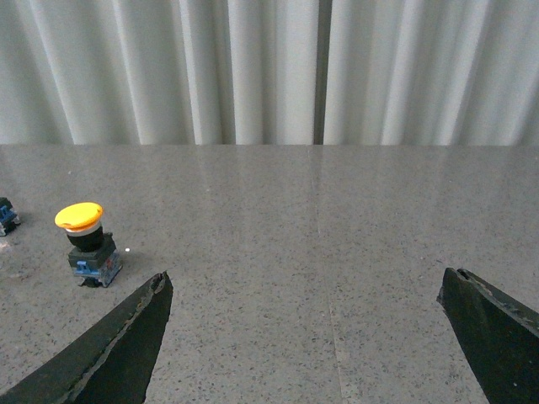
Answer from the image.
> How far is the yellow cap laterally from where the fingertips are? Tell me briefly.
Roughly 16.5 cm to the left.
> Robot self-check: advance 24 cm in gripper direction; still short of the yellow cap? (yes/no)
no
